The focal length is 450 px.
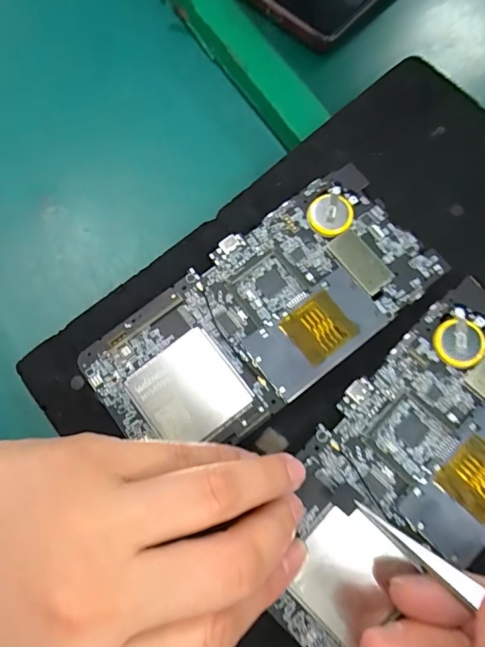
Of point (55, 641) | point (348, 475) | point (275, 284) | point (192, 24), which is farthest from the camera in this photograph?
point (192, 24)

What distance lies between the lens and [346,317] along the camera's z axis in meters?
0.195

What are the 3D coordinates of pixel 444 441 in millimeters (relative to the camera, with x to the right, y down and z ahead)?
(82, 48, 184)

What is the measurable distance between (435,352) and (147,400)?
4.87 inches

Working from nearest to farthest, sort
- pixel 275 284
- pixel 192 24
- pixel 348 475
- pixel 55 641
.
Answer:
pixel 55 641 → pixel 348 475 → pixel 275 284 → pixel 192 24

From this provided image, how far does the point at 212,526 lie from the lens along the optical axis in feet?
0.469

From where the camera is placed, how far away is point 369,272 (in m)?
0.198

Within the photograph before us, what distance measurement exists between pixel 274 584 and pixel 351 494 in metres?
0.043

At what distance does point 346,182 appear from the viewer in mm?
212

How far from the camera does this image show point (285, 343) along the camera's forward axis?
19.2cm

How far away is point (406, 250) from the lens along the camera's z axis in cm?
20.4

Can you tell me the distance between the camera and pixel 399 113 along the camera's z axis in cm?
21.9

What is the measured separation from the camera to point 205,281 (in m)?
0.205

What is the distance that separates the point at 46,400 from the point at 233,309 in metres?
0.091

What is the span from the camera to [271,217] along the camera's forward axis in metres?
0.210

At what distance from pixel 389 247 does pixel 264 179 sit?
0.070 meters

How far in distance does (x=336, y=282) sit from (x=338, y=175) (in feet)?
0.175

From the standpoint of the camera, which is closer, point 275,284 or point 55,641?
point 55,641

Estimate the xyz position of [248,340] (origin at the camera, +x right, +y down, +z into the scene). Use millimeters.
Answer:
(2, 7, 196)

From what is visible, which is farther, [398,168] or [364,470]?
[398,168]

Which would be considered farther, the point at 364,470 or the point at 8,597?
the point at 364,470

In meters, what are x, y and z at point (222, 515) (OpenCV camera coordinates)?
(-0.006, 0.060, 0.142)

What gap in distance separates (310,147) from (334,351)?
104mm
